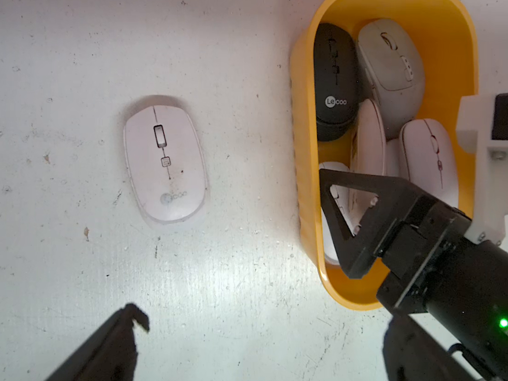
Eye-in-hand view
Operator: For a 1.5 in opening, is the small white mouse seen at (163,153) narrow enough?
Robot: no
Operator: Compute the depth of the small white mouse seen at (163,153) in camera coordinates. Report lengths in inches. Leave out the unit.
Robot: 9.4
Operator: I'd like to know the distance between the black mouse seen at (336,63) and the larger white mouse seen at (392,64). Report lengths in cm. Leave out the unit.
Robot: 5.2
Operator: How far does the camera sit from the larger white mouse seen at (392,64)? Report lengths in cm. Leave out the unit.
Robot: 28.0
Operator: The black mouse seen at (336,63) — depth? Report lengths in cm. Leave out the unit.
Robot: 27.3
